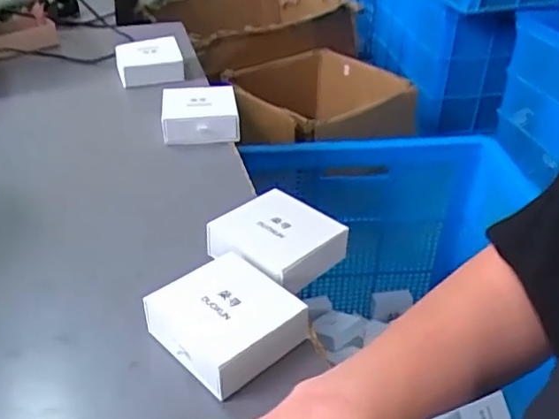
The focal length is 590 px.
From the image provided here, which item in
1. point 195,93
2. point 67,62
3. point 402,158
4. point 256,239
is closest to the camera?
point 256,239

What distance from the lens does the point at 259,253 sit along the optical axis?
506 mm

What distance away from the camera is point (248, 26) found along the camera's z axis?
2054 mm

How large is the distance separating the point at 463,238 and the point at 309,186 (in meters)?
0.41

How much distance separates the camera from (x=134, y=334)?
1.556ft

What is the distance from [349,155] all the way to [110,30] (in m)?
0.54

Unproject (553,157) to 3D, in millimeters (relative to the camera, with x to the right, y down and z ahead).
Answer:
(916, -173, 2032)

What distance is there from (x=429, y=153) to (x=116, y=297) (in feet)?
2.96

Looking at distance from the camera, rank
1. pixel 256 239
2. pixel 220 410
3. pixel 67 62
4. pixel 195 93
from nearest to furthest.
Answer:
pixel 220 410 → pixel 256 239 → pixel 195 93 → pixel 67 62

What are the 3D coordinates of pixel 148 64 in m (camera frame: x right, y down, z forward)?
(-0.202, -0.222, 0.903)

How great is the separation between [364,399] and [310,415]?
3.1 centimetres

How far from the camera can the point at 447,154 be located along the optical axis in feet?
4.18

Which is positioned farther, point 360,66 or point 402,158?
point 360,66

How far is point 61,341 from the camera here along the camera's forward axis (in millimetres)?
474

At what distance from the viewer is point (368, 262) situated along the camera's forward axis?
139.3cm

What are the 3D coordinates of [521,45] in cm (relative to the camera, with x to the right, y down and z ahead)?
(82.9, -56.3, 207.5)

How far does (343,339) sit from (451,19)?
134.8 centimetres

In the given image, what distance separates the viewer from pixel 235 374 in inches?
16.69

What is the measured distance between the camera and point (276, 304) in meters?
0.46

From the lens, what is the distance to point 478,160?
50.97 inches

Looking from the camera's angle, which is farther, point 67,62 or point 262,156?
point 262,156

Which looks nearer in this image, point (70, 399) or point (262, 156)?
point (70, 399)

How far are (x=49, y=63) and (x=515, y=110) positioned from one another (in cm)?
168.3
